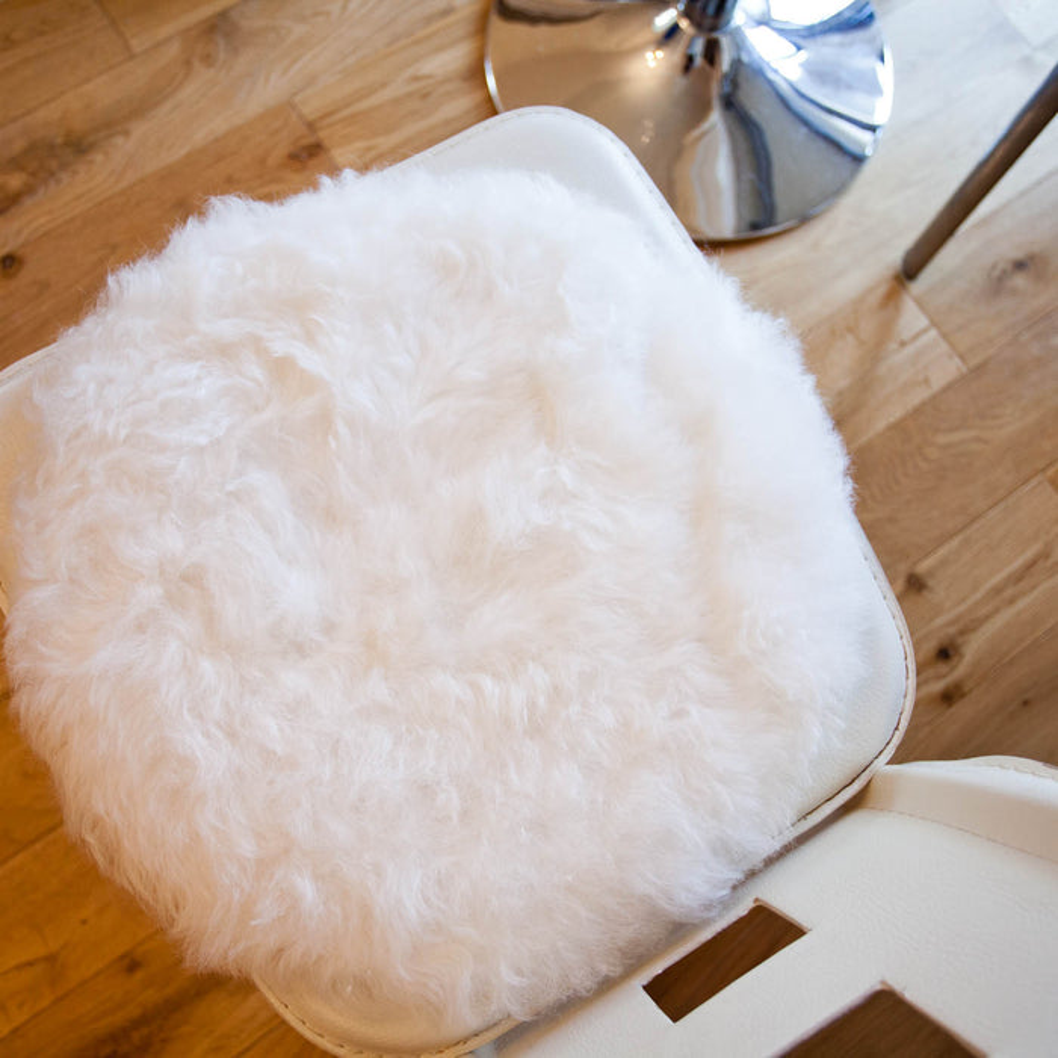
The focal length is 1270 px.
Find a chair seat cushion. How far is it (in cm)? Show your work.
Location: (430, 588)
Edges: (24, 479), (847, 697)
Size in pixels = √((847 - 24)² + (697 - 479)²) = 851 px
Physical size ≈ 36.0 cm
Depth = focal length · physical size / size in pixels = 1270 · 36.0 / 851 = 53.7 cm
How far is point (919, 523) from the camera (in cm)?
77.4
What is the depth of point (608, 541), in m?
0.544
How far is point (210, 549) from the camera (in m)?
0.531
